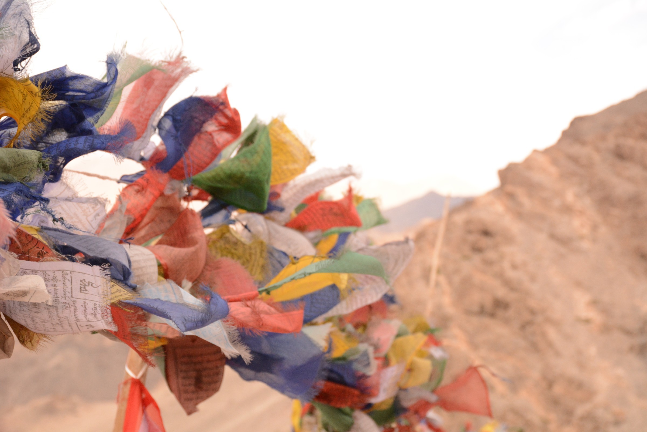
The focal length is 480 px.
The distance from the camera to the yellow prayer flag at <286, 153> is 0.906 m.
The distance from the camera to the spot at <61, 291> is 0.612 m.
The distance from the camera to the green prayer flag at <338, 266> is 0.736 m.
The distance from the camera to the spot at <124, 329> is 0.635 m.
